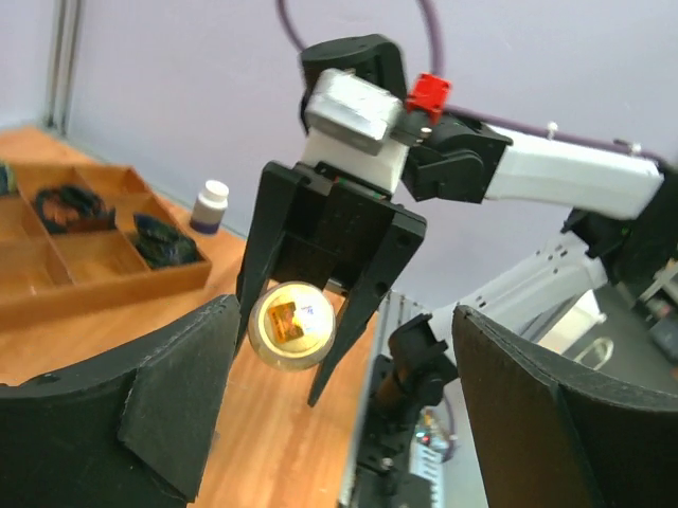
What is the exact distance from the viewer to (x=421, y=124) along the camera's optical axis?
211mm

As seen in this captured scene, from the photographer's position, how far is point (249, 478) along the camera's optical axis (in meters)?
0.416

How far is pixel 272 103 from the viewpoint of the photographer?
73.1 cm

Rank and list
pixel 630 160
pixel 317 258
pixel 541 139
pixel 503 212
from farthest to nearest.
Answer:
pixel 503 212, pixel 630 160, pixel 541 139, pixel 317 258

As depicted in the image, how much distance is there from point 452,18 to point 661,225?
0.424 meters

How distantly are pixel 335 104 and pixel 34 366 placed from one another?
0.412 meters

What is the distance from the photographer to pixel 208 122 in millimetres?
767

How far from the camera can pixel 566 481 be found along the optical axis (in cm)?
7.0

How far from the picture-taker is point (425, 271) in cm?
82.7

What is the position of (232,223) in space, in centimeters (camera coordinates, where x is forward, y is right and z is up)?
(85.0, -23.2, 7.0)

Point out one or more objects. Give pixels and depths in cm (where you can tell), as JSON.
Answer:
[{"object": "clear round plastic bottle", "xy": [291, 323]}, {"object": "brown wooden table", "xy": [275, 455], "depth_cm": 44.9}, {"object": "white cap", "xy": [216, 189], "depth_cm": 67.4}]

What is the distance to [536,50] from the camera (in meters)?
0.615

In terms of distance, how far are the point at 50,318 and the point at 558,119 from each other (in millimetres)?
747

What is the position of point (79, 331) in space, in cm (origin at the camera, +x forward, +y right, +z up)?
(46.0, -29.8, -8.3)

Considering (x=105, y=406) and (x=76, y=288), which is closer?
(x=105, y=406)

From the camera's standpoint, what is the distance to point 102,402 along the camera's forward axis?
0.068 metres

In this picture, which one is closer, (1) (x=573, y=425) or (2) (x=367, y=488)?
(1) (x=573, y=425)

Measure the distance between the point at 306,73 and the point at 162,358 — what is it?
9.34 inches
